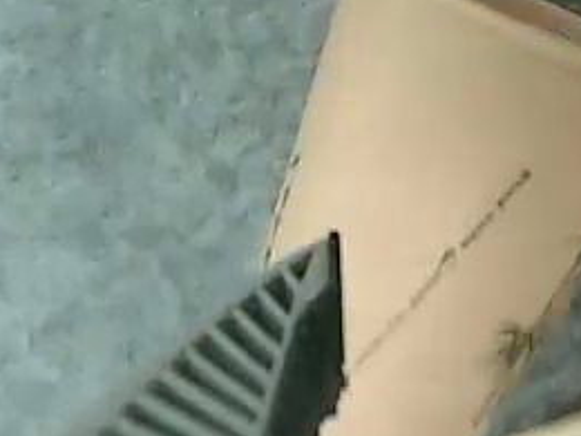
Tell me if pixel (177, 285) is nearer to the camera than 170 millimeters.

Nope

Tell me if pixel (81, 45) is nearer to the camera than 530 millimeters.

Yep

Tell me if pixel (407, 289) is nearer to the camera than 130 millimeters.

Nope

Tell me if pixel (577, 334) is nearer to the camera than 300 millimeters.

Yep

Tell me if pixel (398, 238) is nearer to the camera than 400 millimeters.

Yep

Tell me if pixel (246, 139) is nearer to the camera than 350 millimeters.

Yep

